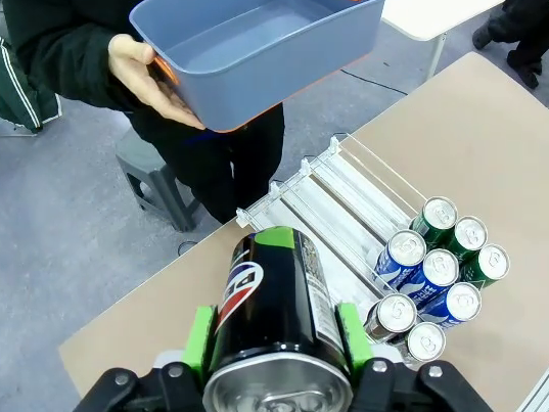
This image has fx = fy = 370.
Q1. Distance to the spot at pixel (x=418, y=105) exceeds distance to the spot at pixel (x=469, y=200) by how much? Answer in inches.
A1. About 4.3 inches

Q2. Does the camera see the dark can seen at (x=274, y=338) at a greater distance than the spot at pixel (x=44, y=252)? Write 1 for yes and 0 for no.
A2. 0

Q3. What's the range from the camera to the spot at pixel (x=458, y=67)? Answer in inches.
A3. About 31.5 inches

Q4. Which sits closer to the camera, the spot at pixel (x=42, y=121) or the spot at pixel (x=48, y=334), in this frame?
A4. The spot at pixel (x=48, y=334)

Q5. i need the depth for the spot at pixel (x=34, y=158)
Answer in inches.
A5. About 74.2 inches

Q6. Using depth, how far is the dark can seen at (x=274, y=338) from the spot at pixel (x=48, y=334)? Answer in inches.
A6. About 69.5 inches

